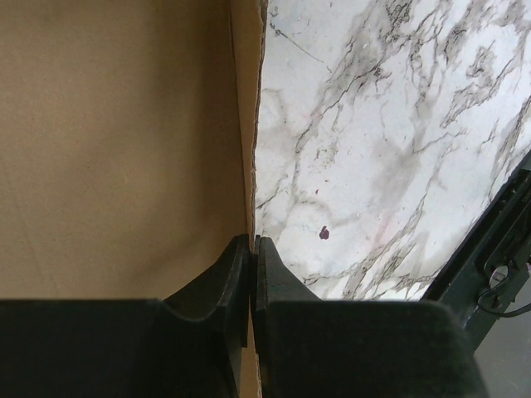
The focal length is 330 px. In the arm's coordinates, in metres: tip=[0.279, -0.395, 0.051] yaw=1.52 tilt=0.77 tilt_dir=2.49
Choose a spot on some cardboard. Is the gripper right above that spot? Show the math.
Cardboard: at (126, 157)
Going straight down, the gripper lands at: (228, 225)
Error right in the image ≈ -0.048 m
Error up in the image ≈ 0.039 m
Image right, in the arm's axes = (cos(yaw), sin(yaw)) = (cos(1.52), sin(1.52)) = (0.051, 0.999)
Image up, in the arm's axes = (-sin(yaw), cos(yaw)) = (-0.999, 0.051)
Move = error right × image right + error up × image up = -0.048 × (0.051, 0.999) + 0.039 × (-0.999, 0.051) = (-0.041, -0.046) m
Target = tip + move = (0.279, -0.395) + (-0.041, -0.046) = (0.238, -0.441) m
Length of the move = √((-0.041)² + (-0.046)²) = 0.062 m
Lined up (within 0.02 m)? 0.062 ≥ 0.02, so no
